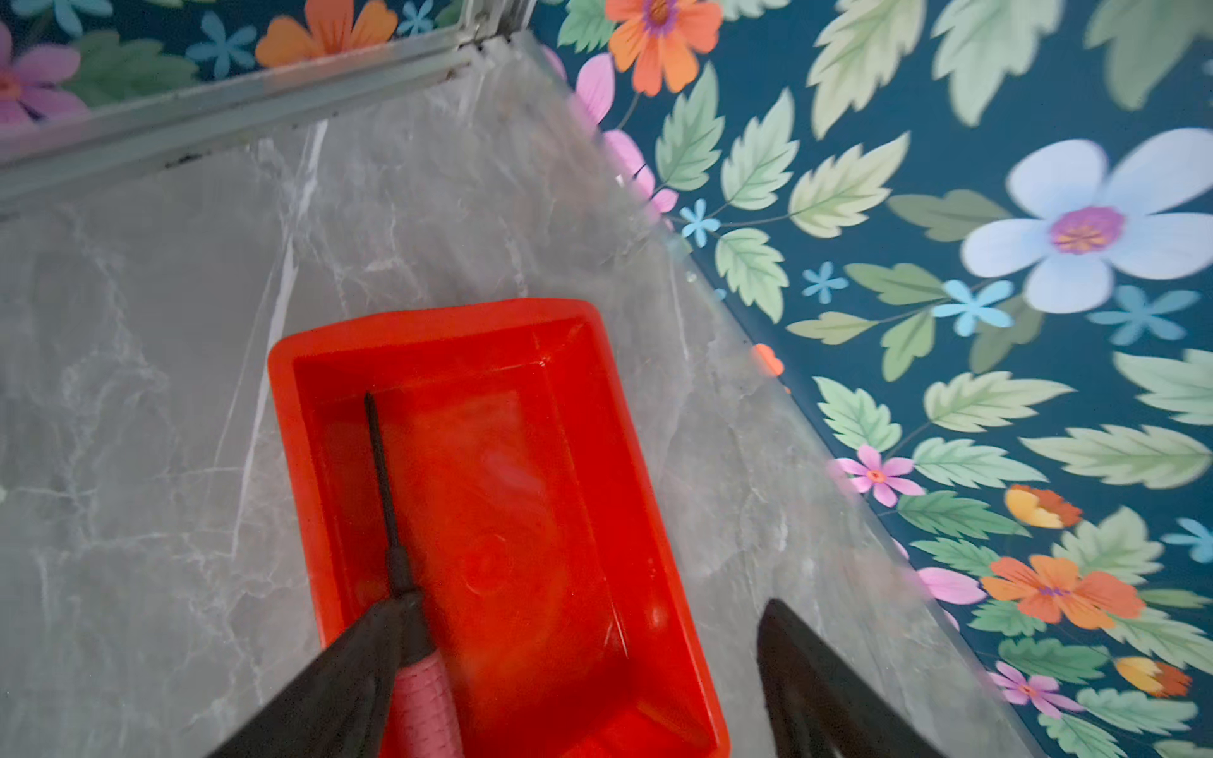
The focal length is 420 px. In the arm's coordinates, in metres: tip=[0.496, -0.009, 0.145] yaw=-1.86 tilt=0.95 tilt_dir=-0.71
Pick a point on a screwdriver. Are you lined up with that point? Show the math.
Screwdriver: pixel (388, 484)
Spot straight below the gripper: (465, 586)
Gap right in the image ≈ -0.039 m
Gap up in the image ≈ 0.040 m
Image right, in the arm's axes = (cos(yaw), sin(yaw)) = (cos(-1.86), sin(-1.86)) = (-0.285, -0.958)
Image up, in the arm's axes = (-sin(yaw), cos(yaw)) = (0.958, -0.285)
Move = gap right · image right + gap up · image up = -0.039 · (-0.285, -0.958) + 0.040 · (0.958, -0.285) = (0.049, 0.026) m
Target = tip + move = (0.496, -0.009) + (0.049, 0.026) = (0.545, 0.017) m
Distance to move = √(0.049² + 0.026²) = 0.055 m
Lined up (within 0.02 m)? 0.055 ≥ 0.02, so no
